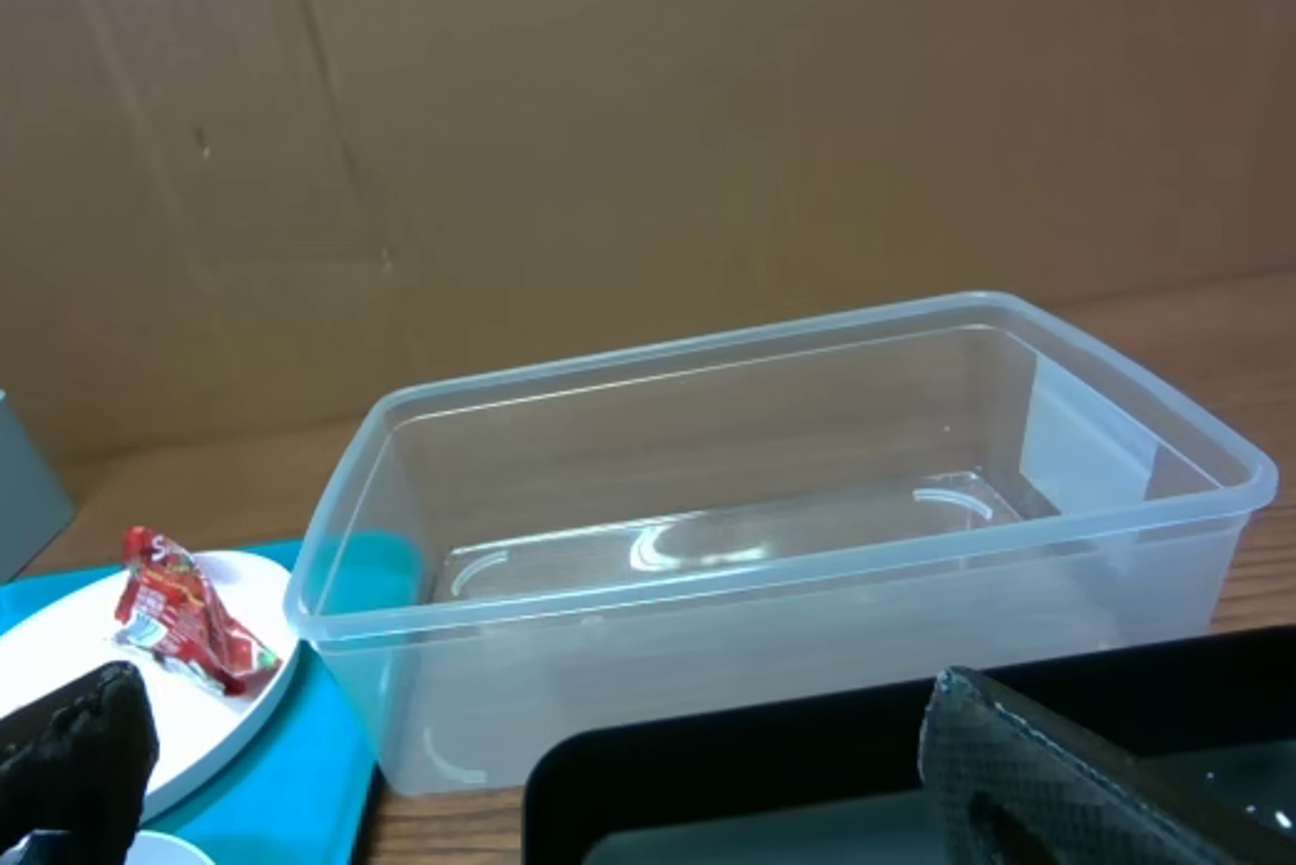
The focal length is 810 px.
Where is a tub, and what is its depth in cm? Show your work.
Position in the image: (791, 567)
Opposite edges: (293, 624), (1217, 419)
Apparent size = sqrt((1217 - 293)^2 + (624 - 419)^2) = 946 px
Actual size: about 31.1 cm
Depth = focal length * actual size / apparent size = 810 * 31.1 / 946 = 26.6 cm
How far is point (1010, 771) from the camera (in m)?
0.078
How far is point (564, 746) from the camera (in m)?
0.261
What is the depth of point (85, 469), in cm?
68.1
